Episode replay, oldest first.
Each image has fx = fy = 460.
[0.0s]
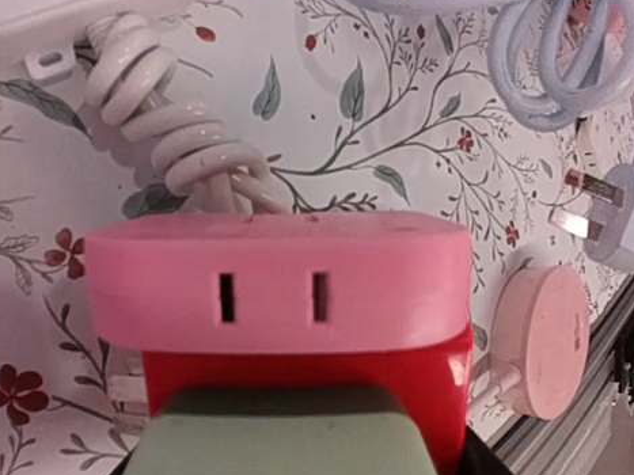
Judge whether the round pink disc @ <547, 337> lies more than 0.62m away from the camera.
nope
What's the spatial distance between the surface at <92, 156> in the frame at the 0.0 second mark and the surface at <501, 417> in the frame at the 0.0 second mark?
0.278m
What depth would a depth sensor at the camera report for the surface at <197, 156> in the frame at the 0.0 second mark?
0.121m
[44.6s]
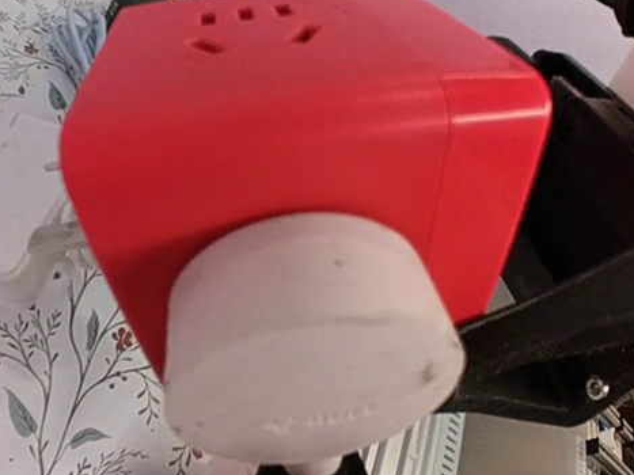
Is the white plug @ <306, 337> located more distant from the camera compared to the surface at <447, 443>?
nope
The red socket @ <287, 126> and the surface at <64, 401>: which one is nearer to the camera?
the red socket @ <287, 126>
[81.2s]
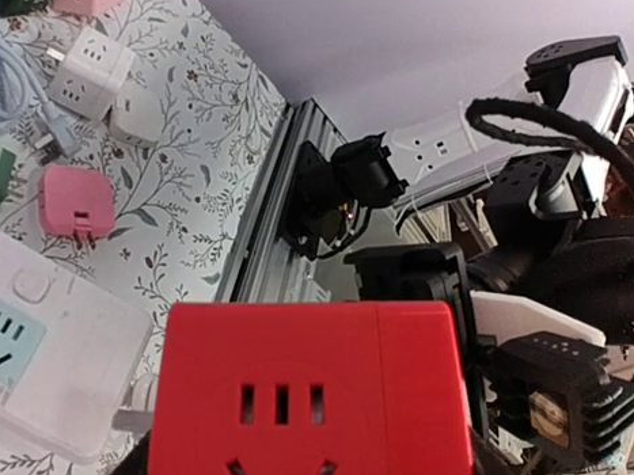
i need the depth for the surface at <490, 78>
0.696m
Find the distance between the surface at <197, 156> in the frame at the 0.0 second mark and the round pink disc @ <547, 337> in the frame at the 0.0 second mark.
0.235m
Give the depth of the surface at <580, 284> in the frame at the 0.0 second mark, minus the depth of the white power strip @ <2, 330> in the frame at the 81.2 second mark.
0.118m
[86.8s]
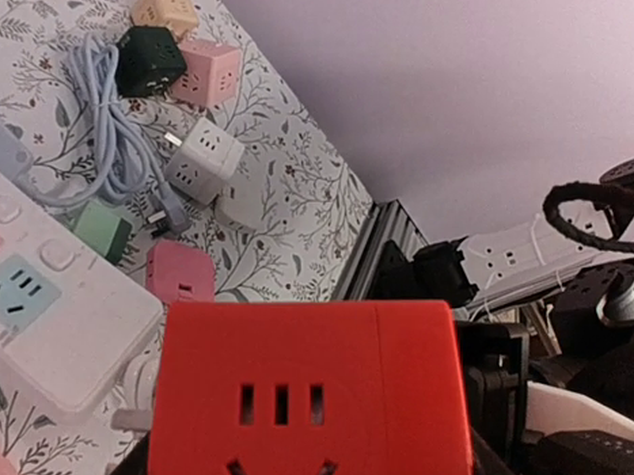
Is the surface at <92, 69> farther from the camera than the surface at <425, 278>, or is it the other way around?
the surface at <425, 278>
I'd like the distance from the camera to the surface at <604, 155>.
0.656m
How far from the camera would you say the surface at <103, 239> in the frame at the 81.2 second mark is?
0.365m
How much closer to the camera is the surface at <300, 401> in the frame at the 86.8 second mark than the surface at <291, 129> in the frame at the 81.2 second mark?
0.620m
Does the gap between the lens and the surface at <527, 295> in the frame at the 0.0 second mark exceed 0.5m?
nope
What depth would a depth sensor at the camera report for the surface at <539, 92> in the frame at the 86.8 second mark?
0.643m
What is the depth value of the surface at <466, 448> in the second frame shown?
0.461m
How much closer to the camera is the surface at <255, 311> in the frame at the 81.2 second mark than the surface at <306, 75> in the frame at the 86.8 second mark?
0.662m
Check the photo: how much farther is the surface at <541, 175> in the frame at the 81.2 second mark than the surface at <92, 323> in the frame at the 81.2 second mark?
0.072m
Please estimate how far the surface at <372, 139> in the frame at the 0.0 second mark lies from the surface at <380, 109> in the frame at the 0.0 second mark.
0.017m
